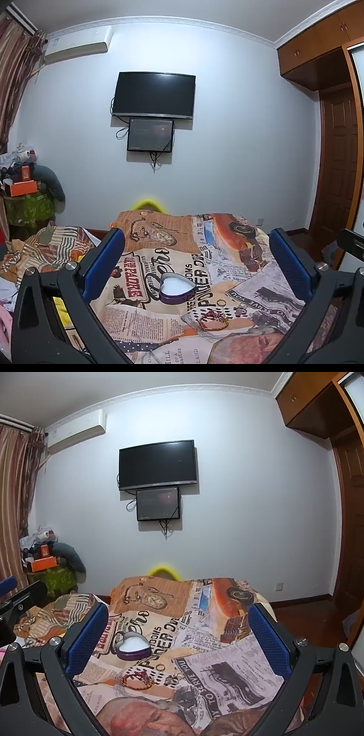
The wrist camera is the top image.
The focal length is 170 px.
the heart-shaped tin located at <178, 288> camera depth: 0.40 m
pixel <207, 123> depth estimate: 1.57 m
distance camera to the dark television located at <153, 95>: 1.40 m
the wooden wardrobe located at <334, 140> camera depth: 1.45 m
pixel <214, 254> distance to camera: 0.62 m
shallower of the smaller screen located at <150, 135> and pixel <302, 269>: Pixel <302, 269>
